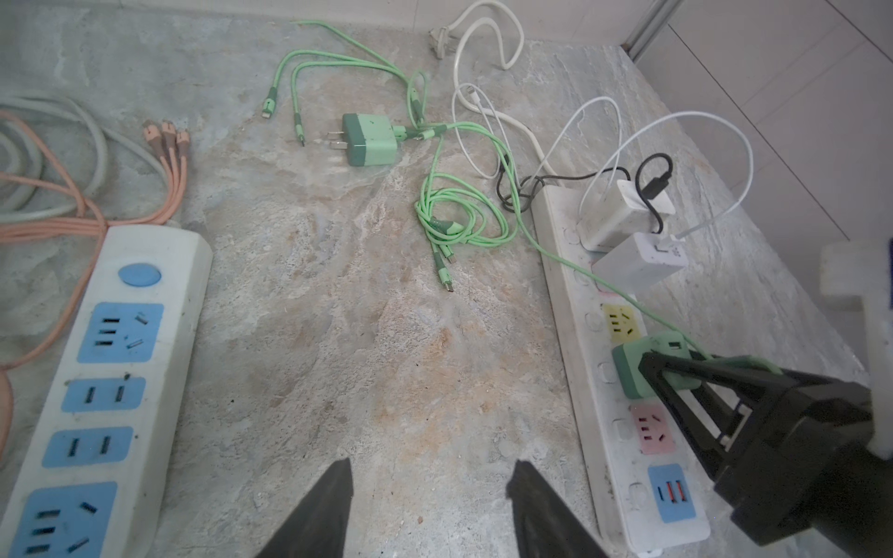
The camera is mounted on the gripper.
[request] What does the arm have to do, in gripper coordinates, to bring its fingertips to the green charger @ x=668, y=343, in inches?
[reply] Right 7.1 inches, then down 1.9 inches, then forward 5.1 inches
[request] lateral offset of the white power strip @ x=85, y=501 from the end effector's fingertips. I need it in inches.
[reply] Left 6.6 inches
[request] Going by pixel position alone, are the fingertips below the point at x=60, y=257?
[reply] Yes
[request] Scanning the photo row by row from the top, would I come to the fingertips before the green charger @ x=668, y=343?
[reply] No
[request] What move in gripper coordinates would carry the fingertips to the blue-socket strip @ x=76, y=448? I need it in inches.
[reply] Left 7.0 inches, then down 1.8 inches, then forward 1.9 inches
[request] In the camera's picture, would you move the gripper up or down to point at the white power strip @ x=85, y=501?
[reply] Down
